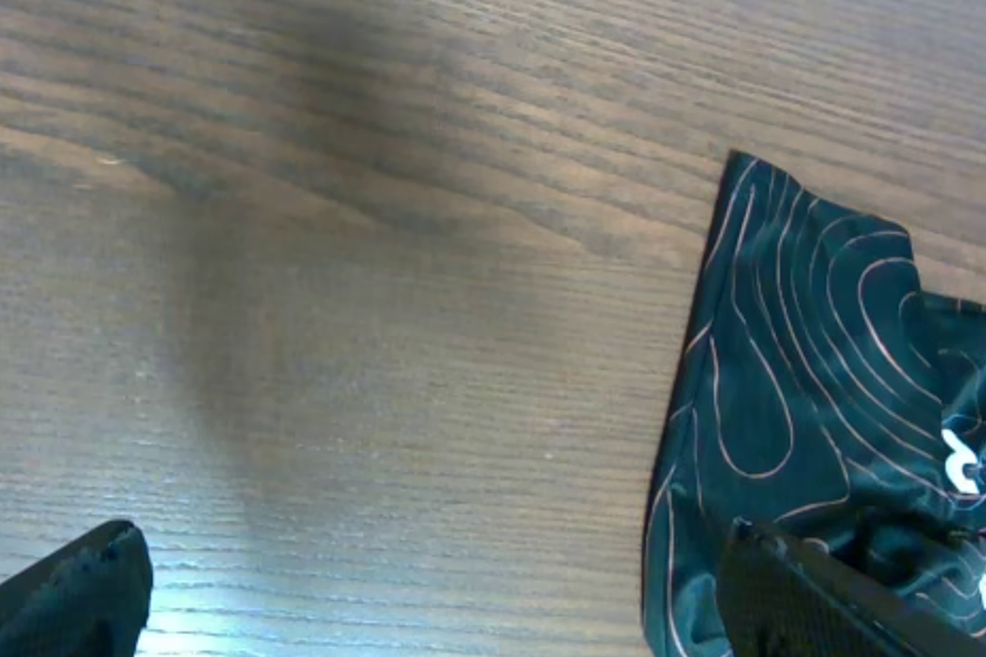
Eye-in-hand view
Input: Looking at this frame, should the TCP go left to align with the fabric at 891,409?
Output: no
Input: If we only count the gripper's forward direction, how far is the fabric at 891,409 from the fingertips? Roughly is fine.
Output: about 0.18 m
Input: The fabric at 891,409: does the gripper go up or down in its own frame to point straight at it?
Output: down
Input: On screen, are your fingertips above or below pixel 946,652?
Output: above
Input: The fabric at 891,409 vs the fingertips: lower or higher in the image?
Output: higher
